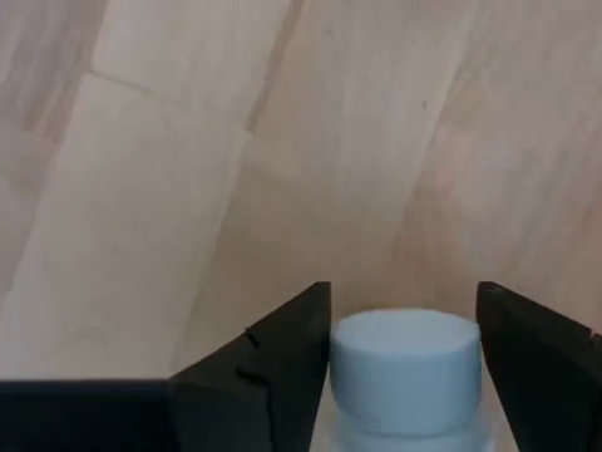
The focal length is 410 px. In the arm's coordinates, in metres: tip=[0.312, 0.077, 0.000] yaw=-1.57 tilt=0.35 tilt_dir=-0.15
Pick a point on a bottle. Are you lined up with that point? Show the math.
Bottle: pixel (405, 365)
Where the gripper would land: (402, 296)
Error right in the image ≈ -0.004 m
Error up in the image ≈ -0.009 m
Image right, in the arm's axes = (cos(yaw), sin(yaw)) = (cos(-1.57), sin(-1.57)) = (0.001, -1.000)
Image up, in the arm's axes = (-sin(yaw), cos(yaw)) = (1.000, 0.001)
Move = error right · image right + error up · image up = -0.004 · (0.001, -1.000) + (-0.009) · (1.000, 0.001) = (-0.009, 0.004) m
Goal = tip + move = (0.312, 0.077) + (-0.009, 0.004) = (0.303, 0.081) m
Distance to move = √((-0.009)² + 0.004²) = 0.010 m
Lined up (within 0.02 m)? 0.010 < 0.02, so yes
